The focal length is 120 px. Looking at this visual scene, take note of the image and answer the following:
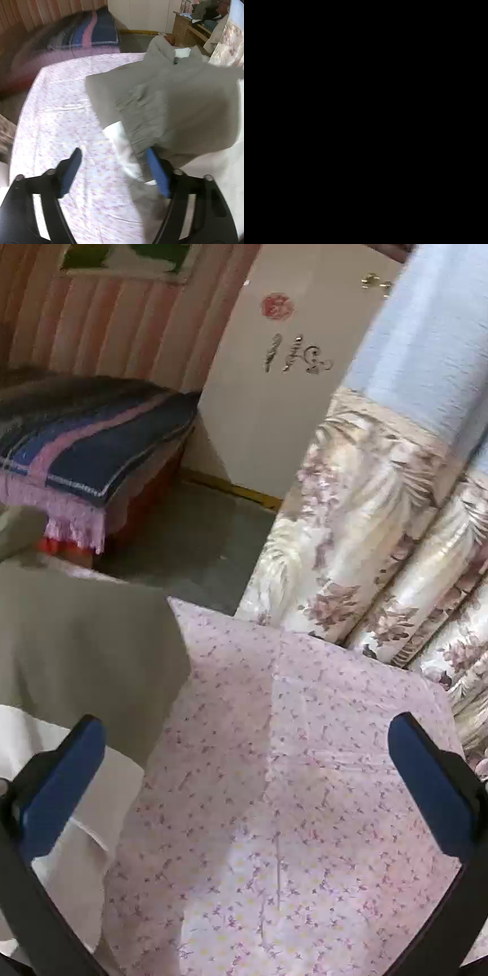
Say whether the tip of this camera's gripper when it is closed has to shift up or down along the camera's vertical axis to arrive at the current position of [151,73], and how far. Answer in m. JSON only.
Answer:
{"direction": "up", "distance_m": 0.133}

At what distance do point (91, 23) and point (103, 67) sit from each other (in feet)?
4.33

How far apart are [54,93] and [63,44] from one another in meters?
0.95

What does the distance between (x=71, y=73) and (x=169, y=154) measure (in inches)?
11.37

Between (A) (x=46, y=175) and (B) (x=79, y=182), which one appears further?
(B) (x=79, y=182)

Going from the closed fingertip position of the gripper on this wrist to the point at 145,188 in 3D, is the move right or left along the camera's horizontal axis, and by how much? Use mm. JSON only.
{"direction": "right", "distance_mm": 47}

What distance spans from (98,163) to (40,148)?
121 mm

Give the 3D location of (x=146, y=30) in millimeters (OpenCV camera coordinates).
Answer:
(581, -1965, 1878)

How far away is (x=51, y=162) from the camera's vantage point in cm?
17.1

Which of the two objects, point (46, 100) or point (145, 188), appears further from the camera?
point (46, 100)

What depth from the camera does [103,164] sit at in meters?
0.17

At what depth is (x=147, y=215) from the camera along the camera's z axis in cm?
13.5

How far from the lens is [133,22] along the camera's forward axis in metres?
1.72

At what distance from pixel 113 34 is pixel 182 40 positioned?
1216mm

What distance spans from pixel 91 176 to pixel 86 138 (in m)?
0.07

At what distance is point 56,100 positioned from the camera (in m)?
0.23

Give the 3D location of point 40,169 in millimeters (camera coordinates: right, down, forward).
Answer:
(-149, 89, 164)

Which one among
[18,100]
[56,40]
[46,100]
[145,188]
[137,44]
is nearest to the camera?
[145,188]

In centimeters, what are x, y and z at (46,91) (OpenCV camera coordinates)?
(-19.3, -7.7, 24.4)

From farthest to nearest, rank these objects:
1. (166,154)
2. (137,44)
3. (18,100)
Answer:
(137,44)
(18,100)
(166,154)

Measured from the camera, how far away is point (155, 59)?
239mm

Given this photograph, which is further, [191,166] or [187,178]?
[191,166]

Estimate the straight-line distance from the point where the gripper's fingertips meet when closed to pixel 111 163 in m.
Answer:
0.06

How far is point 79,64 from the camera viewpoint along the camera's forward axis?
0.29 meters

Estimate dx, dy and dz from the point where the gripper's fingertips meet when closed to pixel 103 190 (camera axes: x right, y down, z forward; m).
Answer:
(-0.017, 0.073, 0.024)

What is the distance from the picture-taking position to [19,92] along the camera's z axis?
115.9 cm

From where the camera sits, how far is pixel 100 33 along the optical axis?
2.795 feet
